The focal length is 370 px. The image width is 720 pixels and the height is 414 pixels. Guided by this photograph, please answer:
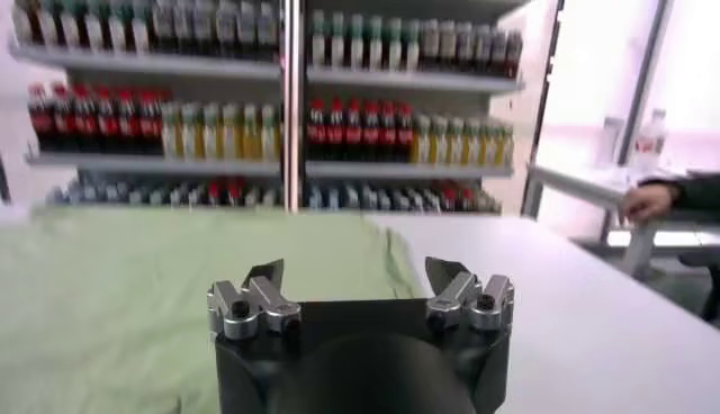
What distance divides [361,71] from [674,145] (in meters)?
2.313

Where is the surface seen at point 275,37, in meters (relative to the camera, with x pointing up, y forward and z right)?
(0.658, 1.383, -0.327)

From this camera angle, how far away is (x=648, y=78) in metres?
2.256

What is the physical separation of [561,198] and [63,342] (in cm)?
271.0

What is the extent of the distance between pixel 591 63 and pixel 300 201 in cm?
198.4

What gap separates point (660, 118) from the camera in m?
1.090

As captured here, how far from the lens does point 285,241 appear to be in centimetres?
56.4

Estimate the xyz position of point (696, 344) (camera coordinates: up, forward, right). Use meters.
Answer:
(-0.141, 0.393, 0.358)

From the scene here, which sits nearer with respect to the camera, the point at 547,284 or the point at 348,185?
the point at 547,284

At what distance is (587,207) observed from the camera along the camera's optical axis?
252.7 centimetres

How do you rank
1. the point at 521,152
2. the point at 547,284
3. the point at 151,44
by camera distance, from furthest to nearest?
the point at 521,152 > the point at 151,44 > the point at 547,284

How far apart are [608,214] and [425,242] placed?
2.485 meters

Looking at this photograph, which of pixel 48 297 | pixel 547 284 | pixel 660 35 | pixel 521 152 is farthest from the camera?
pixel 660 35

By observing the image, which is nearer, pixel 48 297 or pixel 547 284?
pixel 48 297

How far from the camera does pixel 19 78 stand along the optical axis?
1.811m

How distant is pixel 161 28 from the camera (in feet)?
4.291

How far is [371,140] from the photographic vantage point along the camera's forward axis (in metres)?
1.505

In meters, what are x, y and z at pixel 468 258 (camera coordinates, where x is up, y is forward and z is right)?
(-0.068, 0.562, 0.161)

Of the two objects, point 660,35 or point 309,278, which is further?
point 660,35

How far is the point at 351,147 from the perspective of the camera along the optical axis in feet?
4.978

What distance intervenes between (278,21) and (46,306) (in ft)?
4.223

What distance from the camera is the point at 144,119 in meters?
1.360

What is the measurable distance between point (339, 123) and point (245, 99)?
51.9cm
